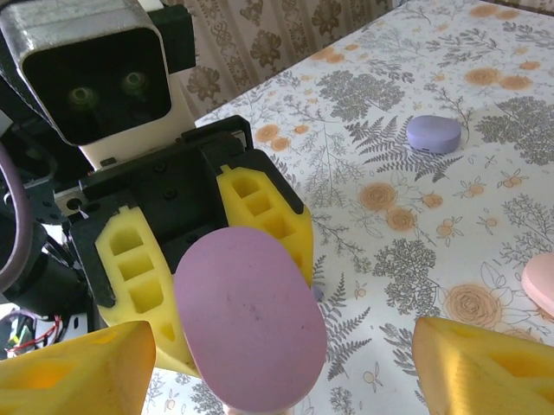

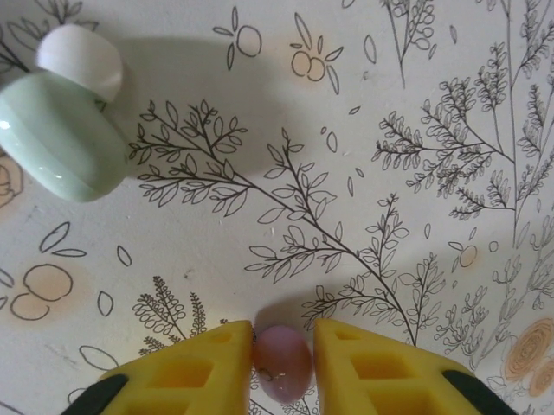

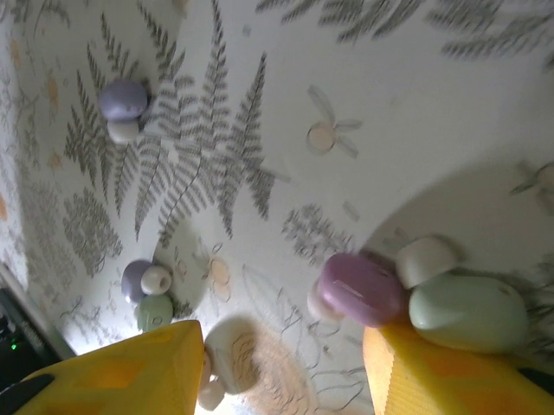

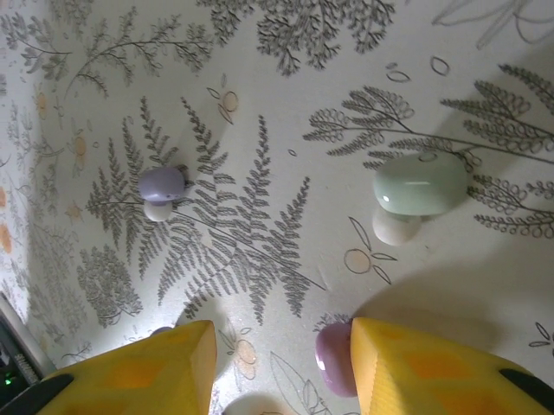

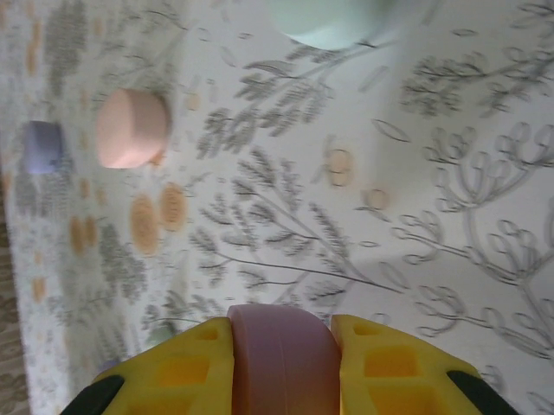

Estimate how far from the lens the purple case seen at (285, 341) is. 7.2 cm
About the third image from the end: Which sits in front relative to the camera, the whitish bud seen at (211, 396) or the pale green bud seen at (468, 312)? The pale green bud
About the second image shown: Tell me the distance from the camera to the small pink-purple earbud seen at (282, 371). 8.6 cm
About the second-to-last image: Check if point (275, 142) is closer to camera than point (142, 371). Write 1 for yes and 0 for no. 0
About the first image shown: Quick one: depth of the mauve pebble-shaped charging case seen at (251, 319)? 10.1 cm
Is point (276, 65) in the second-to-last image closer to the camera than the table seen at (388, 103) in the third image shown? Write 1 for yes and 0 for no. 0
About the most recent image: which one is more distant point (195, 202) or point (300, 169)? Point (195, 202)
